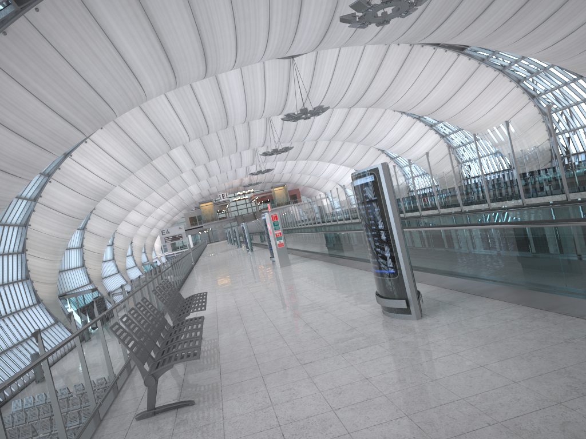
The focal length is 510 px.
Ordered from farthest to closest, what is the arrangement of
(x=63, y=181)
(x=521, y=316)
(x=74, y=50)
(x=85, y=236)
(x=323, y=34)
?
(x=85, y=236)
(x=63, y=181)
(x=323, y=34)
(x=74, y=50)
(x=521, y=316)

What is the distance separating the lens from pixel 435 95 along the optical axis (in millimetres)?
48483

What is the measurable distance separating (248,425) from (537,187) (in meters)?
5.61

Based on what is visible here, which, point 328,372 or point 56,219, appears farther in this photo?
point 56,219

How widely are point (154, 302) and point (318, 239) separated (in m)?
6.50

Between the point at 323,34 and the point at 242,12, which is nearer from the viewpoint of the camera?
the point at 242,12

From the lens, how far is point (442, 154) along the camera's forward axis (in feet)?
32.7

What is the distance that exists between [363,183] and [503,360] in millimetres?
2816

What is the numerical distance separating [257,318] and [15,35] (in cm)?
1956

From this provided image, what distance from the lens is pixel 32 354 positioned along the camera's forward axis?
153 inches

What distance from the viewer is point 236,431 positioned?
384 centimetres

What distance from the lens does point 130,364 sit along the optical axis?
695 centimetres

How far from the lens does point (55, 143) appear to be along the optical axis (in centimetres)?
2777

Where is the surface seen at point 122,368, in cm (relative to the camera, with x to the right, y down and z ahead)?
(-212, 185, 630)

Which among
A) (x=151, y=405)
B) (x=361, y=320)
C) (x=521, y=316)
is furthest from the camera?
(x=361, y=320)

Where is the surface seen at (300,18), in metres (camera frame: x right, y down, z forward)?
(0.43, -11.15, 28.13)

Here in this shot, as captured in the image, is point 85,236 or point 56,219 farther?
point 85,236

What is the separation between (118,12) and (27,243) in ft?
84.6

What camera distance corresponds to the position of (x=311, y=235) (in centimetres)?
1689

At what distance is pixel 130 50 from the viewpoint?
2507 centimetres

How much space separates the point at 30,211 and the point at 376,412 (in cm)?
4260

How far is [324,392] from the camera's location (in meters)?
4.25

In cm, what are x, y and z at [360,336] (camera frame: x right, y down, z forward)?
(77, 133, 577)
